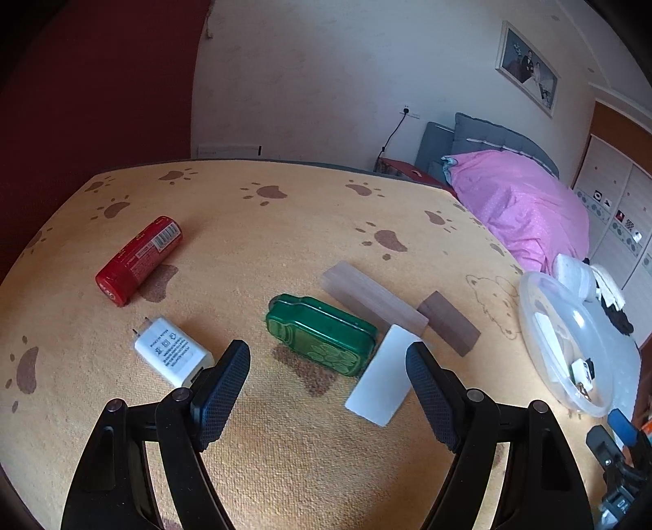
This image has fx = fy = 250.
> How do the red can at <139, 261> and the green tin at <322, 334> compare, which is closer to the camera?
green tin
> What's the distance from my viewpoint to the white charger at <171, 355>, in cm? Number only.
12
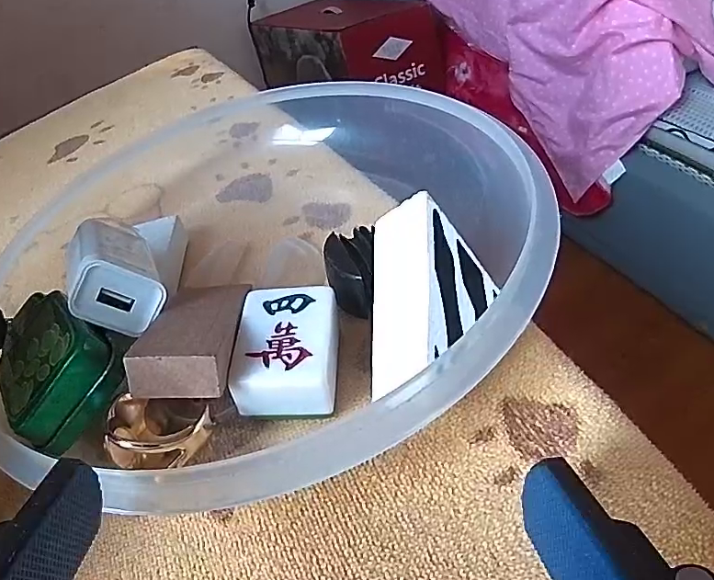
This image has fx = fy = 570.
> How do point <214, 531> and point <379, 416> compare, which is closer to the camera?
point <379, 416>
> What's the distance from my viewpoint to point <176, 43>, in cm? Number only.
156
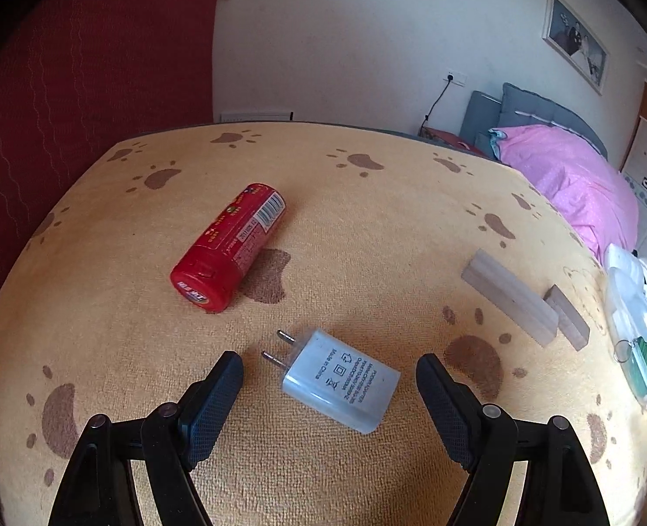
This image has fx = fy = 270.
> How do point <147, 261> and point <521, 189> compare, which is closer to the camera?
point <147, 261>
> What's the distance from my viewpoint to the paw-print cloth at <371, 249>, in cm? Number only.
19
